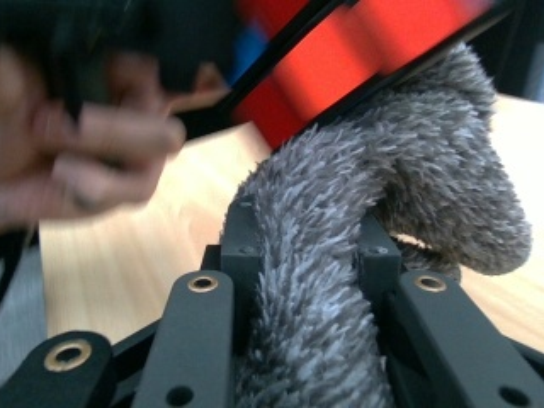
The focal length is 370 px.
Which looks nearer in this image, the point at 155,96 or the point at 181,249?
the point at 155,96

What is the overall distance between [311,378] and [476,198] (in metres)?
0.056

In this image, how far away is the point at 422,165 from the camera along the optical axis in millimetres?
83

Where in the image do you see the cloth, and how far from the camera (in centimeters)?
[317, 215], 7.5 centimeters

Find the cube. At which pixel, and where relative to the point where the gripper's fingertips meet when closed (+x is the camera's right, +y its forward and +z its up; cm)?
[347, 60], offset (0.9, -3.7, 3.6)

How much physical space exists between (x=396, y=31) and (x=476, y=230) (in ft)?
0.162

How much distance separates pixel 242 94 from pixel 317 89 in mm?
19

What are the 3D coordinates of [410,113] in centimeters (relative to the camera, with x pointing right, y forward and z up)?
(3.1, 8.5, 2.1)

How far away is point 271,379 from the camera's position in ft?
0.211

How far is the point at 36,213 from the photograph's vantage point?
0.182 m

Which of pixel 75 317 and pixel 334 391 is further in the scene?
pixel 75 317

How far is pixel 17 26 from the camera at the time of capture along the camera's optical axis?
0.291ft

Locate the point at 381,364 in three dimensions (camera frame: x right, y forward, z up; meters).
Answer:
(0.020, 0.068, -0.030)

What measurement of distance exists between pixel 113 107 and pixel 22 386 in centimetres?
14.3

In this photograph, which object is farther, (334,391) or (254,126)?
(254,126)

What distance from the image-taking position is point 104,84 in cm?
16.2

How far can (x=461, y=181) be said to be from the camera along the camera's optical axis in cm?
8.5

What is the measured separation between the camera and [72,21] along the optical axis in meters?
0.088

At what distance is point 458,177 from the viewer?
0.277 feet
